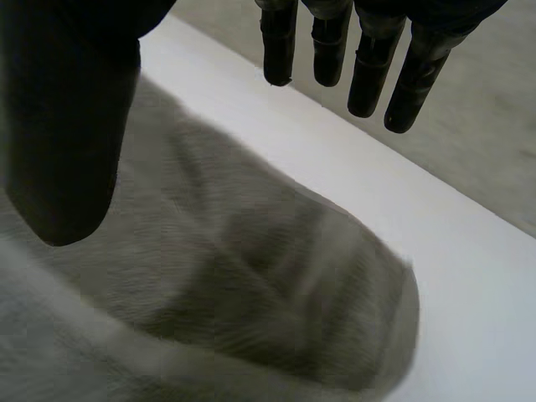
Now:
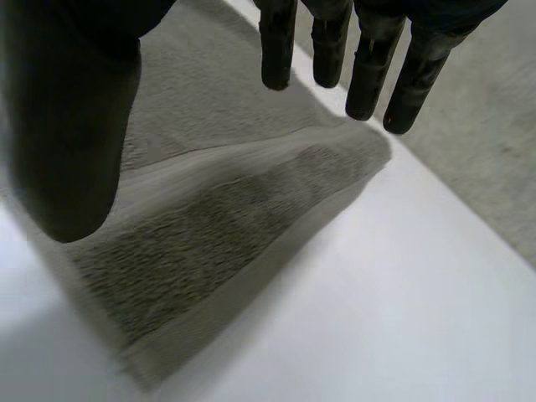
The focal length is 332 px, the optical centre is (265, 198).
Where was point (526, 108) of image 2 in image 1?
out of view
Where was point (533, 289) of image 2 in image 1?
out of view
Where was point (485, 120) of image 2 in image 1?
[497, 129]
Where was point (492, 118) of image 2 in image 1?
[503, 126]
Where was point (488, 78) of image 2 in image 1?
[490, 89]
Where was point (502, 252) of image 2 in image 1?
out of view
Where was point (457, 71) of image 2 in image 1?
[457, 88]
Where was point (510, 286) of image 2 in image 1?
out of view
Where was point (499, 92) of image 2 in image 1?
[505, 100]
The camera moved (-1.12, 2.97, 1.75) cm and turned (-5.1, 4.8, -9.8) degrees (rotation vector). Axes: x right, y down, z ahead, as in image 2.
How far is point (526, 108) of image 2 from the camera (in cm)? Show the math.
In image 1: out of view, so can't triangulate
Depth: about 51.0 cm
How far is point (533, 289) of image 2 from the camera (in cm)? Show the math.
In image 1: out of view, so can't triangulate
Depth: about 50.4 cm
